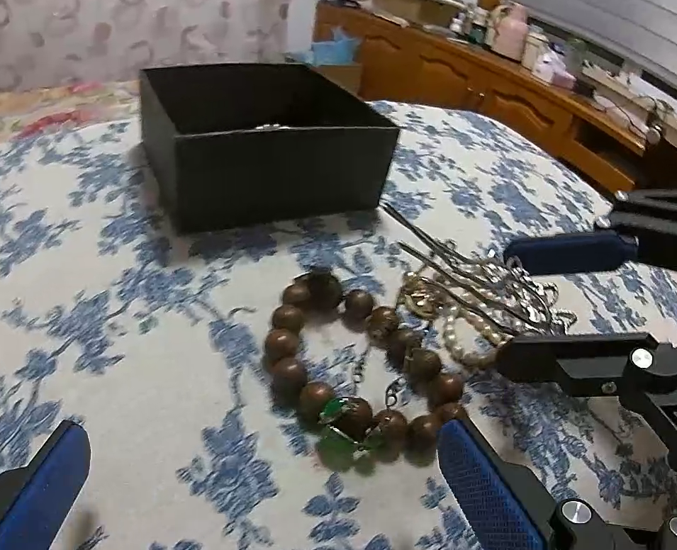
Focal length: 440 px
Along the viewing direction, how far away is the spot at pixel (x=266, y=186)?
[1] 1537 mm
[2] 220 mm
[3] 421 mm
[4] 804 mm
2
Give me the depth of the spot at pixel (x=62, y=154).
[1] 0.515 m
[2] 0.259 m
2
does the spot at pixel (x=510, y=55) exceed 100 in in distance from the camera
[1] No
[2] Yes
1
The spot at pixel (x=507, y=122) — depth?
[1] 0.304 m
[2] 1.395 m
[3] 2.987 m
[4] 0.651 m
2
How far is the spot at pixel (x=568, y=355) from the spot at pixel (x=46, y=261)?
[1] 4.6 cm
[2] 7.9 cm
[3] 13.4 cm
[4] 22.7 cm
4
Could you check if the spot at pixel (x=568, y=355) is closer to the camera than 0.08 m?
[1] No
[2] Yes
1
